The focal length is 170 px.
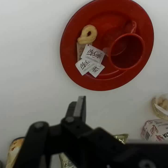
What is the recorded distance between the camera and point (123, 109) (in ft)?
2.00

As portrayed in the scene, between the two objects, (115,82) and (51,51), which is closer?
(51,51)

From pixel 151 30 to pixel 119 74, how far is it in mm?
153

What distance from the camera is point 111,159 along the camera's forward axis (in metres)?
0.08

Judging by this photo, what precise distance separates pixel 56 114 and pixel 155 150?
1.611ft

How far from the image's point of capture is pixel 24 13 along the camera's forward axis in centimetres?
39.5

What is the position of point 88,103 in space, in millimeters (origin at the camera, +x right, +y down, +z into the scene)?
(16, 66, 564)

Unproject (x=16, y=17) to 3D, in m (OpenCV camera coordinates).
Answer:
(-0.149, -0.147, 0.397)

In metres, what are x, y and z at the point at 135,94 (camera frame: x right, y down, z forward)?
(0.179, 0.038, 0.583)

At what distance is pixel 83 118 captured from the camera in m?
0.13

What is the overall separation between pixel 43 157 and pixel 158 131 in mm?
600

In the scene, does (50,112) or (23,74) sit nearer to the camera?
(23,74)

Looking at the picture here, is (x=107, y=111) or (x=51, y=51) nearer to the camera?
(x=51, y=51)

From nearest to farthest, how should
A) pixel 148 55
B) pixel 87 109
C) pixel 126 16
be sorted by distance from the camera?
pixel 126 16 < pixel 148 55 < pixel 87 109

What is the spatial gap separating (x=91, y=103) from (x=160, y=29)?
0.31 meters

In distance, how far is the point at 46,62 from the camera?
462 millimetres

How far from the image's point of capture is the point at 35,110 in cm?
53.4

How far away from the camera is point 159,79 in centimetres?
56.6

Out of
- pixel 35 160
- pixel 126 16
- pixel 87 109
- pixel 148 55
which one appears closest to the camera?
pixel 35 160

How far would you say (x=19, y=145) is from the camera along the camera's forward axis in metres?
0.54

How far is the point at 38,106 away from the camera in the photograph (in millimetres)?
530

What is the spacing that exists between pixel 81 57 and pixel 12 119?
0.28 metres

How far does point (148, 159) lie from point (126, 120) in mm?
596
